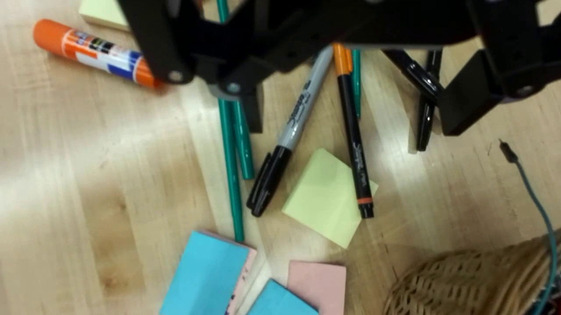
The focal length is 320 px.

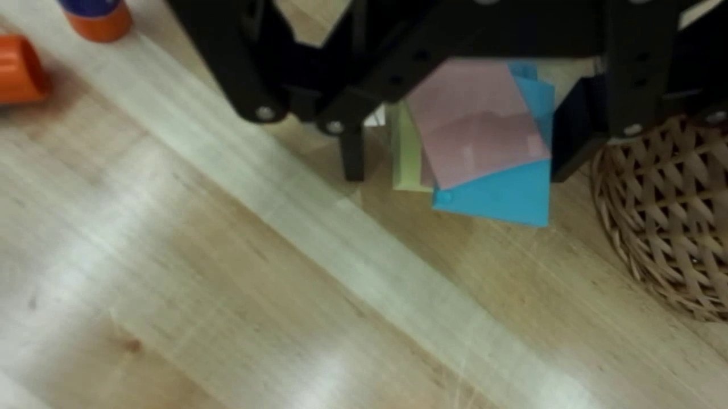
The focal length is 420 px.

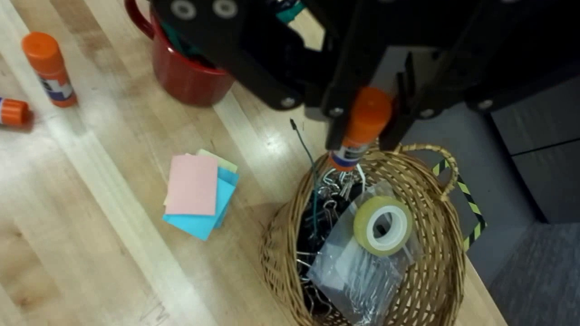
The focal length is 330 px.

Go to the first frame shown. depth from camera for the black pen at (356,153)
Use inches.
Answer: About 9.0in.
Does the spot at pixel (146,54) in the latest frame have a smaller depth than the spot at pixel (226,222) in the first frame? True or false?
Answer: False.
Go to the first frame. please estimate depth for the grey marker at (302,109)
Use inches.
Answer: About 9.1in.
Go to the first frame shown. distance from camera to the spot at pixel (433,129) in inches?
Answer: About 9.6in.
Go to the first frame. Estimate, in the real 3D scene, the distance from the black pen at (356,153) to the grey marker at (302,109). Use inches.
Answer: About 1.9in.
